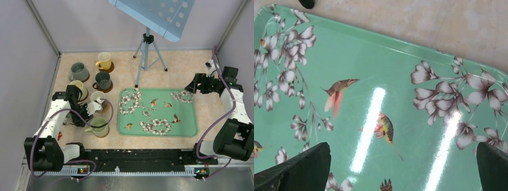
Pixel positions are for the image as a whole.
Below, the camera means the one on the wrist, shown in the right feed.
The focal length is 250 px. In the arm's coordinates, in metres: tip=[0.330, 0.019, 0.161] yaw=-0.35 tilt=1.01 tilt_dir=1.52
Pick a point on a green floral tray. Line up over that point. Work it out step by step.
Green floral tray: at (425, 60)
Where the gripper would land: (459, 140)
Offset right in the image ≈ -0.039 m
Offset up in the image ≈ 0.095 m
Image right, in the arm's axes = (cos(yaw), sin(yaw)) = (cos(-0.35), sin(-0.35)) = (0.939, -0.343)
Image up, in the arm's axes = (-sin(yaw), cos(yaw)) = (0.343, 0.939)
Move = offset right × image right + offset up × image up = -0.039 × (0.939, -0.343) + 0.095 × (0.343, 0.939) = (-0.004, 0.103) m
Goal = tip + move = (0.330, 0.019) + (-0.004, 0.103) = (0.326, 0.122) m
Length of the move = √((-0.004)² + 0.103²) = 0.103 m
Lined up already (within 0.02 m)? 0.103 ≥ 0.02, so no
